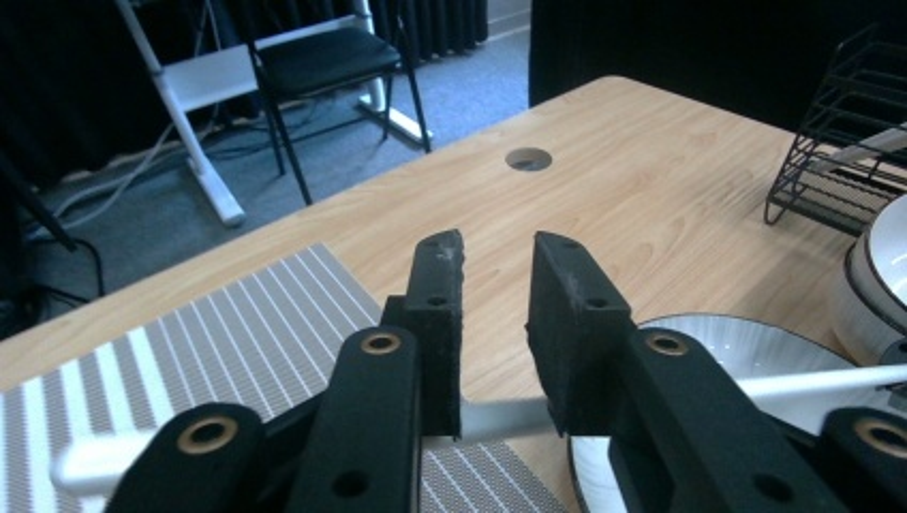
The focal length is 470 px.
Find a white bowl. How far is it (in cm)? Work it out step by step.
Position in the image: (867, 334)
Edge pixels: (834, 276), (881, 353)
Apparent size = sqrt((881 - 834)^2 + (353 - 276)^2) = 90 px
Physical size ≈ 4.9 cm
Distance from the camera = focal length * physical size / apparent size = 470 * 4.9 / 90 = 25.6 cm
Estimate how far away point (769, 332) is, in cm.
27.2
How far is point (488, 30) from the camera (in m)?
2.510
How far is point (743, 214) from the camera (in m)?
0.411
